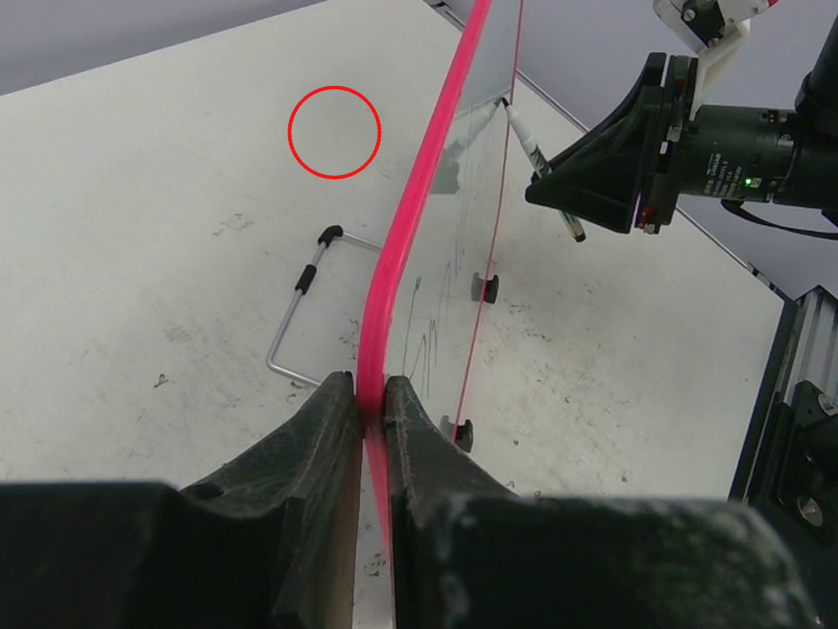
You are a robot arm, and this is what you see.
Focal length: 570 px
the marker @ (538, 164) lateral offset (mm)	right 111
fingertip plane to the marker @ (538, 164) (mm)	271
